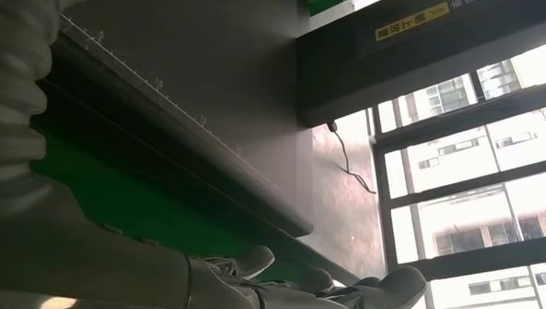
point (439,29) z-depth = 17 inches
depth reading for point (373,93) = 18 inches
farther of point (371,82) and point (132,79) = point (371,82)
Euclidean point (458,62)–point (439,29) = 2 inches
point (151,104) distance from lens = 11 inches
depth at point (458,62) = 16 inches
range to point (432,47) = 17 inches
